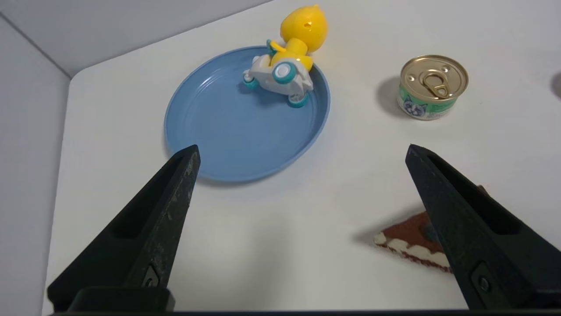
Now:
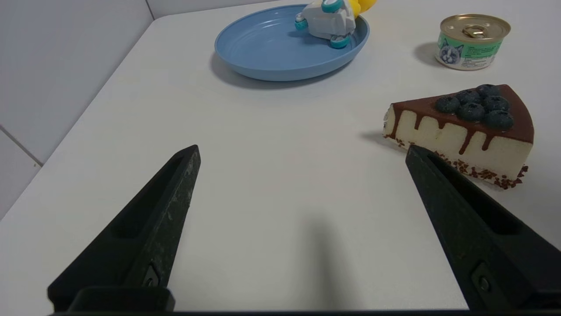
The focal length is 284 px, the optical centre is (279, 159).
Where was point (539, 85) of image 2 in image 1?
[498, 133]
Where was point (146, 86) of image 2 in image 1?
[105, 201]
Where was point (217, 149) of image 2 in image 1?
[218, 286]
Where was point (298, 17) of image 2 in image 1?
[246, 77]
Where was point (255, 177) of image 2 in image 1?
out of view
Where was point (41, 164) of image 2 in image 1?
out of view
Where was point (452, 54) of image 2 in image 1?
[417, 109]
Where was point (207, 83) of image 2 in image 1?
hidden
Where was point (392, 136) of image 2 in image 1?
[384, 245]
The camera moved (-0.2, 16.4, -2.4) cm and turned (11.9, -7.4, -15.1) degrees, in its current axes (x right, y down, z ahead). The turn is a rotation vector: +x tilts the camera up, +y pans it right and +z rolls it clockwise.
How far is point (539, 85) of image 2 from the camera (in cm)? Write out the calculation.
Same point in image 1: (498, 133)
Lens distortion: small
With the camera's turn undone = (498, 133) rotated by (-11.9, 7.4, 15.1) degrees = (561, 264)
Disparity in y = 264 - 85 = 179 px
Pixels from centre = 264 - 159 = 105 px
Depth = (focal length * move down - pixels from centre * move ahead) / disparity = (284 * 16.4 - 105 * (-2.4)) / 179 = (4657.6 - (-252)) / 179 = 4909.6 / 179 = 27.4 cm
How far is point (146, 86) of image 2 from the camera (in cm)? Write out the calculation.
Same point in image 1: (105, 201)
Lens distortion: small
With the camera's turn undone = (105, 201) rotated by (-11.9, 7.4, 15.1) degrees = (135, 216)
Disparity in y = 216 - 86 = 130 px
Pixels from centre = 216 - 159 = 57 px
Depth = (focal length * move down - pixels from centre * move ahead) / disparity = (284 * 16.4 - 57 * (-2.4)) / 130 = (4657.6 - (-136.8)) / 130 = 4794.4 / 130 = 36.9 cm
